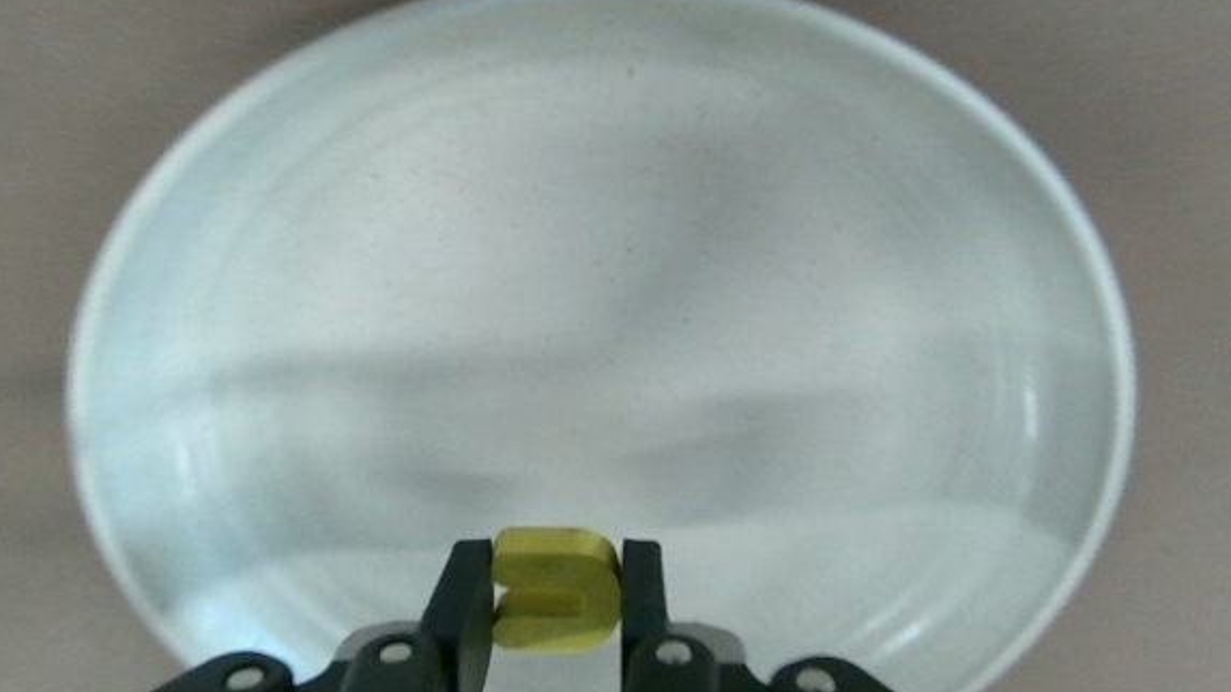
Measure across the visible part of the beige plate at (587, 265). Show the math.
Physical span ≈ 18.1 cm
Edge pixels: (83, 301), (1133, 368)
Span in the image = sqrt((1133 - 83)^2 + (368 - 301)^2) = 1052 px
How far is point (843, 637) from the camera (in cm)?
19.9
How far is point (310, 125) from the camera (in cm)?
13.7
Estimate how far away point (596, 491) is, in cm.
18.6
